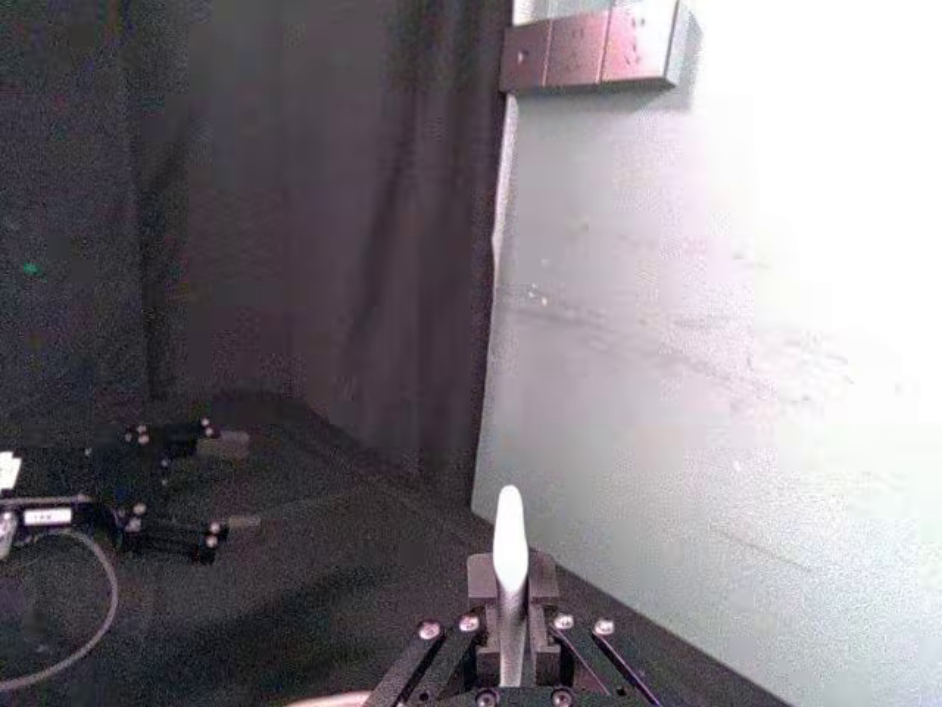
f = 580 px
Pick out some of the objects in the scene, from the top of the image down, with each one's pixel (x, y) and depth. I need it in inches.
1. black curtain: [293, 198]; 31.0 in
2. black curtain: [71, 323]; 27.0 in

